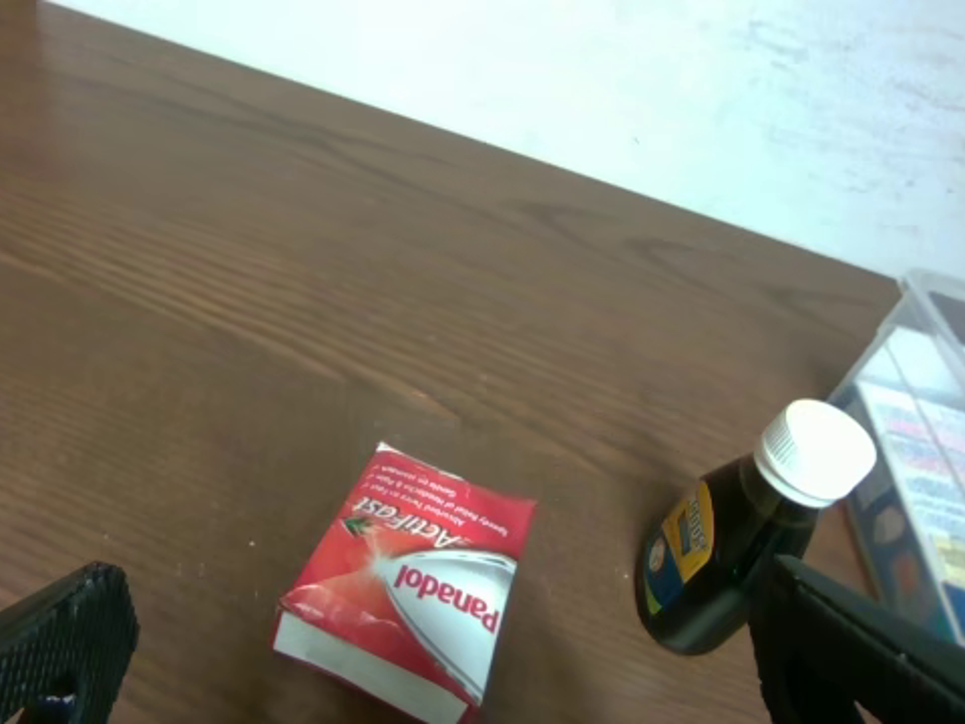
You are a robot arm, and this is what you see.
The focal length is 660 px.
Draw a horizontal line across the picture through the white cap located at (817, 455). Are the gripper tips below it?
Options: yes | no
yes
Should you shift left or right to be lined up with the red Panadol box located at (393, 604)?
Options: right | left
left
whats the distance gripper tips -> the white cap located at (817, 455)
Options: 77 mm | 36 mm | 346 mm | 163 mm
163 mm
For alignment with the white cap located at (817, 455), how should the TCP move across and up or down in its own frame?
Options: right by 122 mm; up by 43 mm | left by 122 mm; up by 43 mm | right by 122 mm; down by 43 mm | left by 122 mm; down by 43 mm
right by 122 mm; down by 43 mm
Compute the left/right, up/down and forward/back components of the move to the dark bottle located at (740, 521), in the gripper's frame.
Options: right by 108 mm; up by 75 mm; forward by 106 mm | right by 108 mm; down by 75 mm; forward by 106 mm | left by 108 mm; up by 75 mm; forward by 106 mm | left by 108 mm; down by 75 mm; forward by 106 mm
right by 108 mm; down by 75 mm; forward by 106 mm
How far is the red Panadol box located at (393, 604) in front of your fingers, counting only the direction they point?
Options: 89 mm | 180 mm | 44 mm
89 mm
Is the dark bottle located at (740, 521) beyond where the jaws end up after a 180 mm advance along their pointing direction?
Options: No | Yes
No
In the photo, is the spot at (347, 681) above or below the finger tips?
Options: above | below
below
